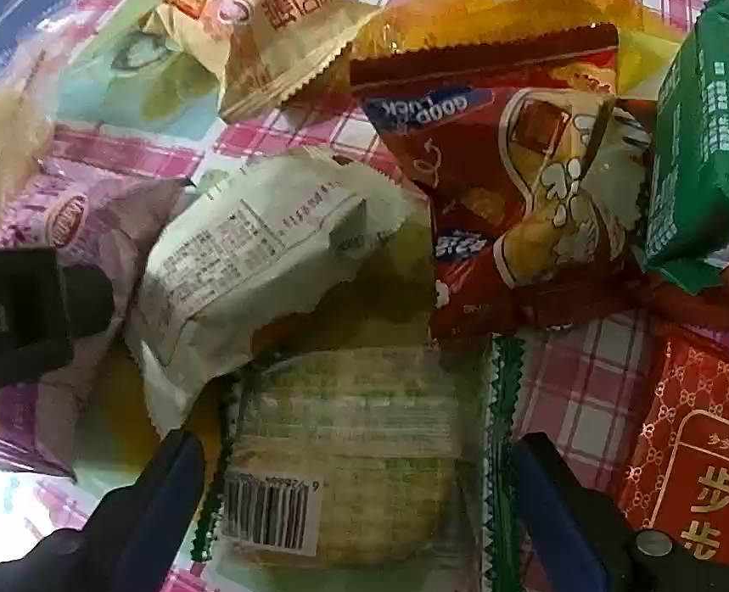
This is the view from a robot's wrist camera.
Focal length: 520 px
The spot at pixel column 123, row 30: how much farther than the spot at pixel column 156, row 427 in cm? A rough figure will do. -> 10 centimetres
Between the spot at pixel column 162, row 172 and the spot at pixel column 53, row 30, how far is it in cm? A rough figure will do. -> 7 centimetres
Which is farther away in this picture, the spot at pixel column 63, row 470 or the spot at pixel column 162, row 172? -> the spot at pixel column 162, row 172
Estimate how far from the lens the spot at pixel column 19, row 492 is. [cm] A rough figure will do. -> 13 centimetres
